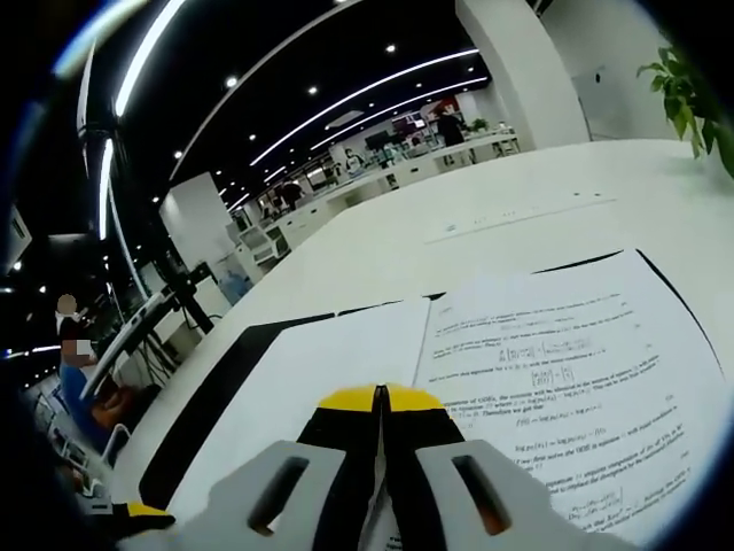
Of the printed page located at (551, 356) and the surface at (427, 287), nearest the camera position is the printed page located at (551, 356).
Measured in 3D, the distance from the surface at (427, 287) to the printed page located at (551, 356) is 13.8 centimetres.
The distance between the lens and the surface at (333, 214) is 244.8 centimetres.
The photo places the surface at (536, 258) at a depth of 18.2 centimetres.
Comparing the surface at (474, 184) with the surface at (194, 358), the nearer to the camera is the surface at (194, 358).
